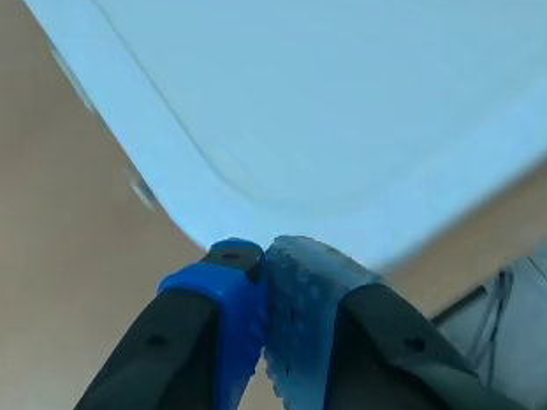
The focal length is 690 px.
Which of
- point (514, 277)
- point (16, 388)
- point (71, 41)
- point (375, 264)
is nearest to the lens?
point (375, 264)

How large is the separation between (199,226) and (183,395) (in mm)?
134

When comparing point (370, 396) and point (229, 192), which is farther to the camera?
point (229, 192)

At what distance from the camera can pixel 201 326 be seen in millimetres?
96

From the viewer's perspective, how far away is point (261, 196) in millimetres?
218

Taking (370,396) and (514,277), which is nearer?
(370,396)

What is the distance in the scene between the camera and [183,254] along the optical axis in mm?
457

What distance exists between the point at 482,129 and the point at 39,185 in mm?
353

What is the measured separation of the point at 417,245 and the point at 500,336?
92.5cm

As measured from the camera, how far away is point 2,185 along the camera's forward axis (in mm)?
488

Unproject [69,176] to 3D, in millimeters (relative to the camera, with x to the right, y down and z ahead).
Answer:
(-144, -20, 479)

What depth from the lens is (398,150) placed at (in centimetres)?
21.6

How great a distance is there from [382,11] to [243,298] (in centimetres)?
13.7

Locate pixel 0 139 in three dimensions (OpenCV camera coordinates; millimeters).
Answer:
(-200, -48, 492)

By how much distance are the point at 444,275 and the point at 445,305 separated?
0.059 ft

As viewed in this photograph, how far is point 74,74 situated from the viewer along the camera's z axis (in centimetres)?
23.4

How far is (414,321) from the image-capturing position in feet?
0.332

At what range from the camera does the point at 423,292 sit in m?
0.428

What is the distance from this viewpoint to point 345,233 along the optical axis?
215mm

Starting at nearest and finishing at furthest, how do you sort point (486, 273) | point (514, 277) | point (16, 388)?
point (486, 273)
point (16, 388)
point (514, 277)

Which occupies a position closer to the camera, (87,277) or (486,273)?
(486,273)

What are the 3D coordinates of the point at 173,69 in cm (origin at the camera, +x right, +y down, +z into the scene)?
(-3.3, -4.4, 22.8)
